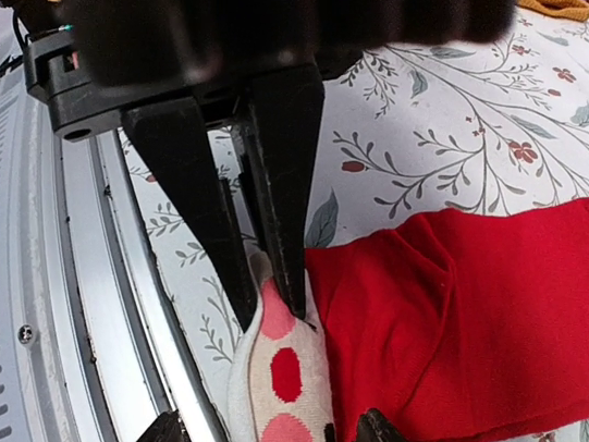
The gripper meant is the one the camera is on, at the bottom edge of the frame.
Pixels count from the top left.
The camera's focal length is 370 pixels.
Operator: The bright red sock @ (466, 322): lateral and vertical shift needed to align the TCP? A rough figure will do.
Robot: 7 cm right and 1 cm up should do it.
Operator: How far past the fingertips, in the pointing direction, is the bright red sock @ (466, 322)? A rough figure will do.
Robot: It's 3 cm.
